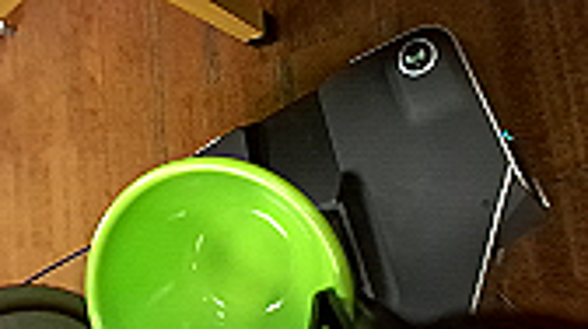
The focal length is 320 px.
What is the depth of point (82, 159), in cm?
152.7
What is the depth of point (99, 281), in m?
0.14
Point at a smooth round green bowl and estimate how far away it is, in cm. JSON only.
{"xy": [218, 253], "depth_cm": 16.8}
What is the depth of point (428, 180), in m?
0.45
